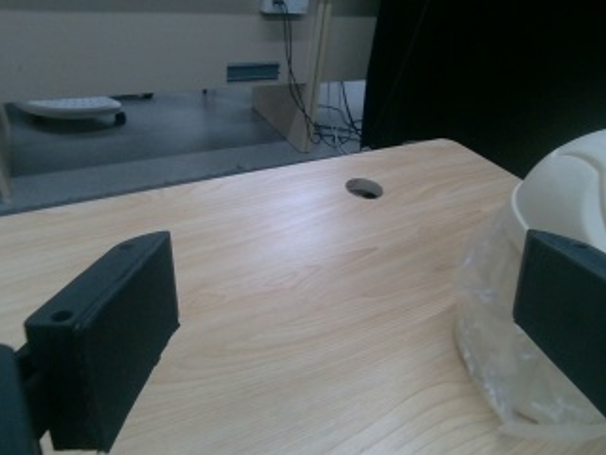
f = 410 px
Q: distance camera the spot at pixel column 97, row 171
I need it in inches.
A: Close to 62.0 in.
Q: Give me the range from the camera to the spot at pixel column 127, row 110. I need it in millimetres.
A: The camera is 2046 mm from the spot at pixel column 127, row 110.
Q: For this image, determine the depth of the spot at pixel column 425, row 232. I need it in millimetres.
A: Close to 471 mm.
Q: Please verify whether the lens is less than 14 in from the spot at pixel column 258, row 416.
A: Yes.
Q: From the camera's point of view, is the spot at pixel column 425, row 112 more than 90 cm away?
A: Yes.
